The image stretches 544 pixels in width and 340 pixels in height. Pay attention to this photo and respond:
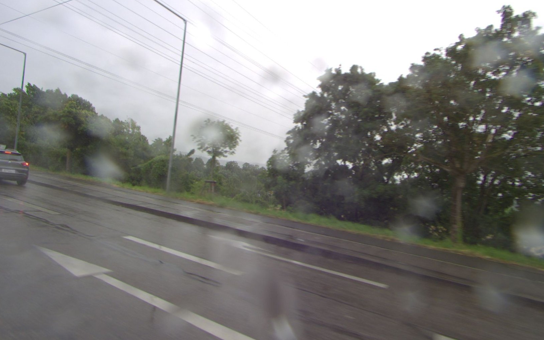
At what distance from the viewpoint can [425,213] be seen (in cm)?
1445

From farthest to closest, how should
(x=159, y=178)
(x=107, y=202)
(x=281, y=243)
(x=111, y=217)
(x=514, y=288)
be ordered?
(x=159, y=178) → (x=107, y=202) → (x=111, y=217) → (x=281, y=243) → (x=514, y=288)

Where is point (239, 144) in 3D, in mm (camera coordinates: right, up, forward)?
(-1529, 1180, 15911)

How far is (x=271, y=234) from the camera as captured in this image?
9.25 meters

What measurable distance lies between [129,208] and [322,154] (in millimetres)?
12965

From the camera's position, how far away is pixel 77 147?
22.9 meters

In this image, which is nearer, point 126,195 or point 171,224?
point 171,224

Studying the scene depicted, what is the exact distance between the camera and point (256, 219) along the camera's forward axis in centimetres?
1163

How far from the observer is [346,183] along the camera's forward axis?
1937cm

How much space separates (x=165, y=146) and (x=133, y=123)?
1720 inches

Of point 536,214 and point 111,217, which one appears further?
point 536,214

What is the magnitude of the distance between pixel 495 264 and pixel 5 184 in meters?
17.0

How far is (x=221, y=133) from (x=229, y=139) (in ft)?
1.56

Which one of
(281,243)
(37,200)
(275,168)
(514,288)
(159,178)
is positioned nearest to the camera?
(514,288)

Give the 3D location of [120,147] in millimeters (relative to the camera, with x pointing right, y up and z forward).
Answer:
(-11603, 1632, 26078)

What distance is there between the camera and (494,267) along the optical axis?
797 centimetres

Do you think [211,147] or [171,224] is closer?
[171,224]

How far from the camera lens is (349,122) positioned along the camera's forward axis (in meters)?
17.6

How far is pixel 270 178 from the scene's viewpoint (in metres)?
17.6

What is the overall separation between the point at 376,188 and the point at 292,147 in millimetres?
5715

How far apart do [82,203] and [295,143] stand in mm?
11055

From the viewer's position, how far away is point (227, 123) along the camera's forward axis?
1570 centimetres

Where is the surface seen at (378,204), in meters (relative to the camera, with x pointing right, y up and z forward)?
(5.18, -1.62, 15.82)
